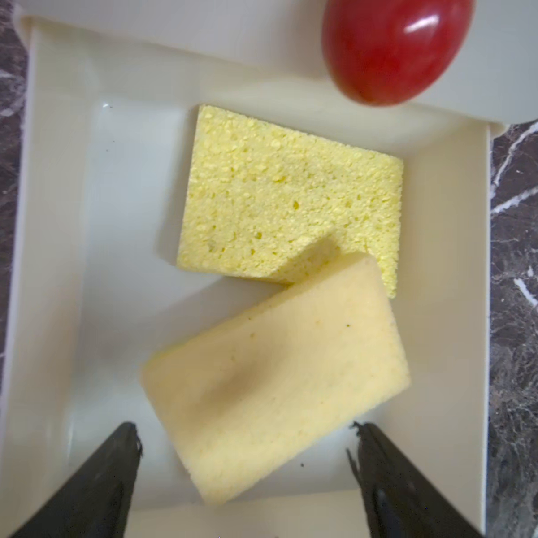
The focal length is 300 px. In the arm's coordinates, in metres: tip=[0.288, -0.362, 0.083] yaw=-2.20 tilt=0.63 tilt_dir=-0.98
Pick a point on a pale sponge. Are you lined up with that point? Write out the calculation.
Pale sponge: at (273, 368)
Where the gripper would land if it went straight down: (228, 406)
Offset right in the picture ≈ 0.019 m
Offset up in the picture ≈ 0.014 m
Picture right, in the arm's axes = (cos(yaw), sin(yaw)) = (cos(-2.20), sin(-2.20)) = (-0.589, -0.808)
Picture up, in the arm's axes = (-sin(yaw), cos(yaw)) = (0.808, -0.589)
Move = offset right × picture right + offset up × picture up = 0.019 × (-0.589, -0.808) + 0.014 × (0.808, -0.589) = (0.000, -0.024) m
New position = tip + move = (0.288, -0.362) + (0.000, -0.024) = (0.288, -0.386) m
Length of the move = √(0.000² + (-0.024)²) = 0.024 m
Lined up (within 0.02 m)? 0.024 ≥ 0.02, so no
